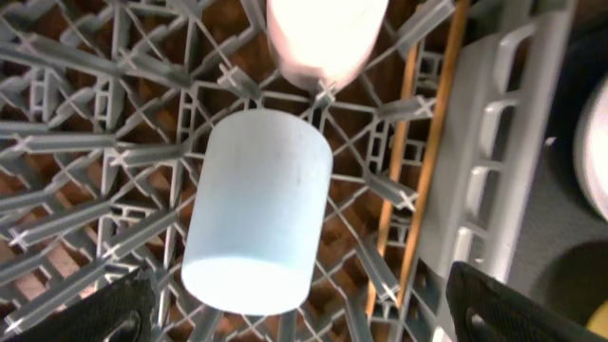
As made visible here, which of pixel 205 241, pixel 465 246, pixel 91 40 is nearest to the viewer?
pixel 205 241

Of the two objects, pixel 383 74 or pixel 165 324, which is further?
pixel 165 324

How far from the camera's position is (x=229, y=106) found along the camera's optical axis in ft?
0.77

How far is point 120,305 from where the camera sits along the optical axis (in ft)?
0.25

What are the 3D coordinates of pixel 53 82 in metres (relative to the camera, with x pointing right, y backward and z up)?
(-0.194, -0.236, 0.069)

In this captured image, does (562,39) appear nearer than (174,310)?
Yes

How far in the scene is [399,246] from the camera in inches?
9.98

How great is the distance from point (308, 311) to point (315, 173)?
161 mm

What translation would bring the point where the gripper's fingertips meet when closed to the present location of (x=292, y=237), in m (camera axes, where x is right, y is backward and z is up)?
(-0.005, -0.041, 0.004)

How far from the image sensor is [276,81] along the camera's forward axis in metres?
0.24

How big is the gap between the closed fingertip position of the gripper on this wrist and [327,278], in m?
0.18

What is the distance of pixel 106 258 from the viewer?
9.86 inches

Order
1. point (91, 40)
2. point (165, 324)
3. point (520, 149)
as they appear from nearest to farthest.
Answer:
point (520, 149) → point (91, 40) → point (165, 324)

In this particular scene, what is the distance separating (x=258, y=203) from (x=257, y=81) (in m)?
0.14

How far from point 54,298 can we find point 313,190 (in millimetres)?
191

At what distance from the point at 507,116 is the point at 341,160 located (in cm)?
14.0

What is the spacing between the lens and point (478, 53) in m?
0.20

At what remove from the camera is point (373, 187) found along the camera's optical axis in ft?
0.74

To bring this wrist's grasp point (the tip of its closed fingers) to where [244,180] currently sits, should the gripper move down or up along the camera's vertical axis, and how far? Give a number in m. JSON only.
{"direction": "up", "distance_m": 0.030}

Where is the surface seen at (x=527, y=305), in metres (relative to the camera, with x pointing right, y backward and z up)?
(0.049, -0.067, -0.029)

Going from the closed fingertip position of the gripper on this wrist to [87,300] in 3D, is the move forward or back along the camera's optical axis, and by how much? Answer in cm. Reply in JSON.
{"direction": "back", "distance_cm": 2.6}

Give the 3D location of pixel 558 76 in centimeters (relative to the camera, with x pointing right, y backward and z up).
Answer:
(20.5, -24.6, 7.7)

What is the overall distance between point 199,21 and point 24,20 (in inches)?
5.29

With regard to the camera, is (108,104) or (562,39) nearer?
(562,39)

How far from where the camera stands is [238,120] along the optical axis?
152mm

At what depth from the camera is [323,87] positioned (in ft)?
0.52

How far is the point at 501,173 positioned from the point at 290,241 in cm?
12.3
